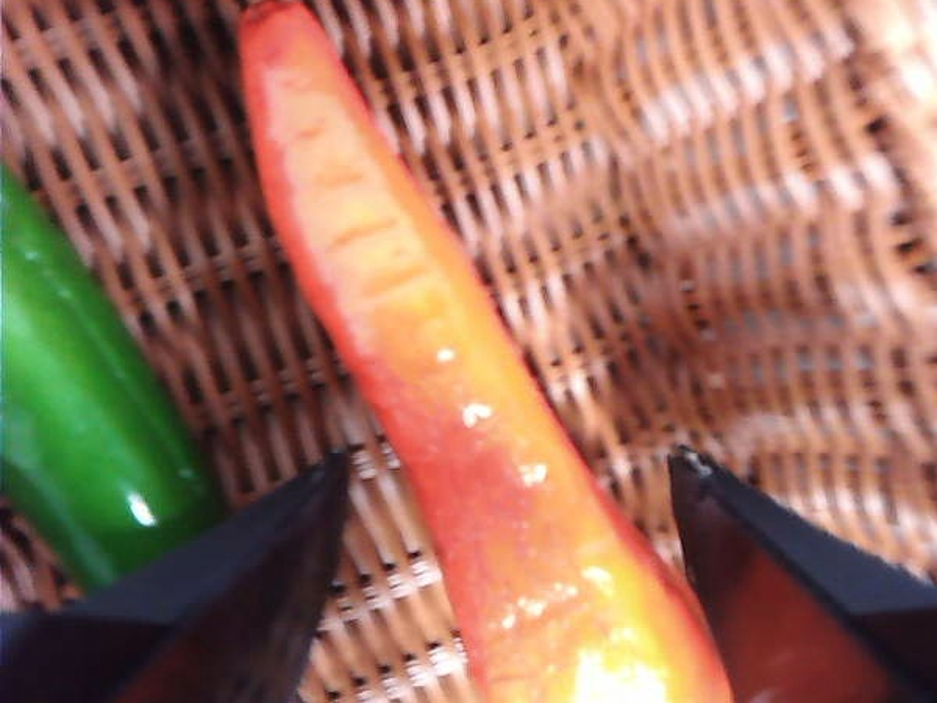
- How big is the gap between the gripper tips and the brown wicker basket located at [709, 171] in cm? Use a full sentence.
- From the end effector fingertips to the brown wicker basket it is 7 centimeters.
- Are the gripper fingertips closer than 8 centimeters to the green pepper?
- yes
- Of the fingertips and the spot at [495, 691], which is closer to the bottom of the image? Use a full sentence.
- The spot at [495, 691] is closer to the bottom edge than the fingertips.
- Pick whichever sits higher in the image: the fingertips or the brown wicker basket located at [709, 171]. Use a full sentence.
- The brown wicker basket located at [709, 171] is higher in the image.
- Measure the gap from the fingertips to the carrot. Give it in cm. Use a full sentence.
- The distance separating the carrot from the fingertips is 2 centimeters.
